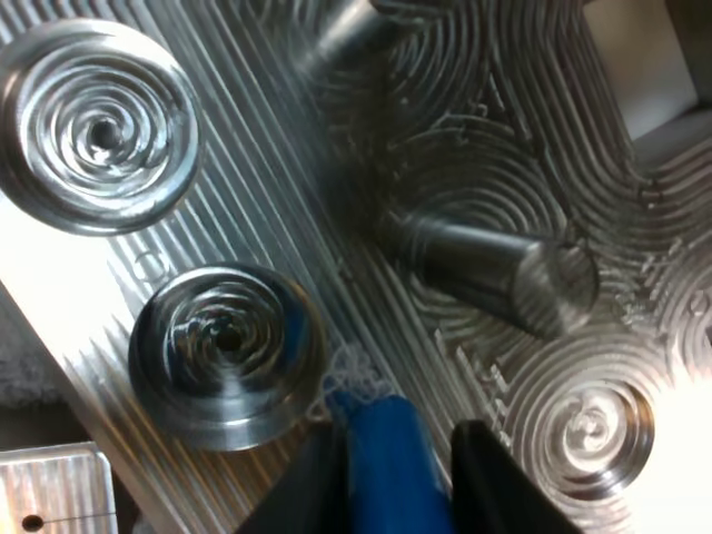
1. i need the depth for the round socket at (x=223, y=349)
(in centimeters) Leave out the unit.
14.6
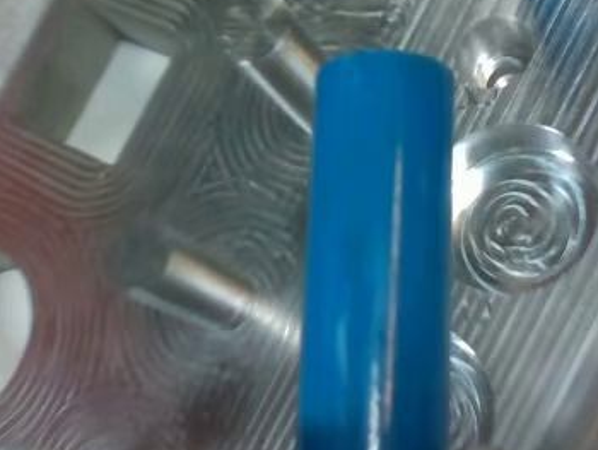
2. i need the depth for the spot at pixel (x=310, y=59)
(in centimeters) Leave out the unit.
23.3
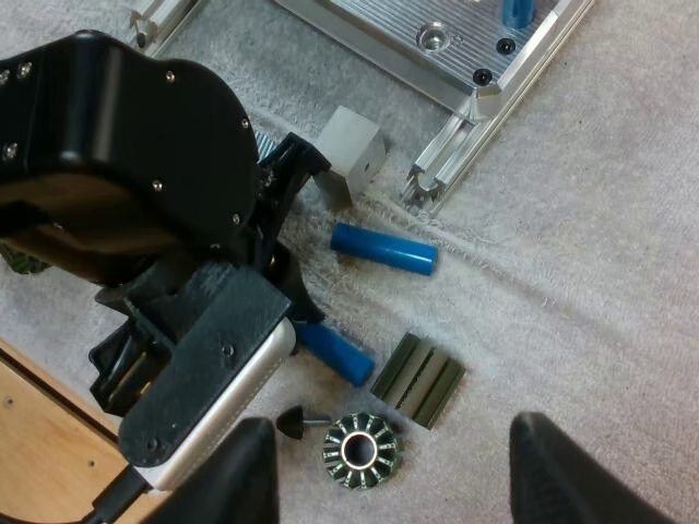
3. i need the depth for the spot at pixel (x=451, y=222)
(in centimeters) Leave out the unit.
41.2
